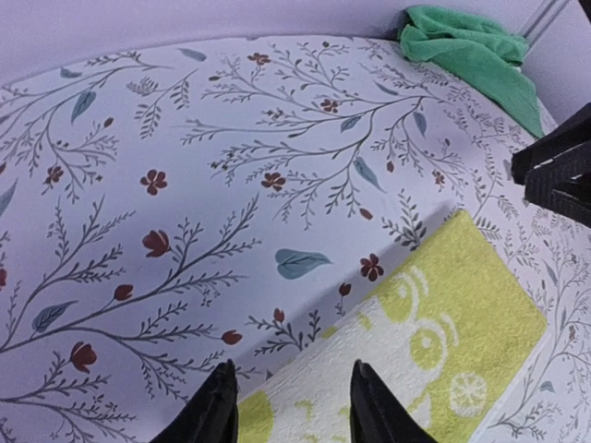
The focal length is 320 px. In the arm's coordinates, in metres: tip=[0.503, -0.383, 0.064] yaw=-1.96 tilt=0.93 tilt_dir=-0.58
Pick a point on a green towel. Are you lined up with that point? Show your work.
Green towel: at (468, 45)
Where the gripper would land if lowered vertically: (264, 371)
Error right in the image ≈ 0.237 m
Error up in the image ≈ 0.342 m
Image right, in the arm's axes = (cos(yaw), sin(yaw)) = (cos(-1.96), sin(-1.96)) = (-0.379, -0.925)
Image up, in the arm's axes = (-sin(yaw), cos(yaw)) = (0.925, -0.379)
Move = error right × image right + error up × image up = 0.237 × (-0.379, -0.925) + 0.342 × (0.925, -0.379) = (0.227, -0.349) m
New position = tip + move = (0.503, -0.383) + (0.227, -0.349) = (0.730, -0.732) m
Distance to move = √(0.227² + (-0.349)²) = 0.416 m
Lined up (within 0.02 m)? 0.416 ≥ 0.02, so no
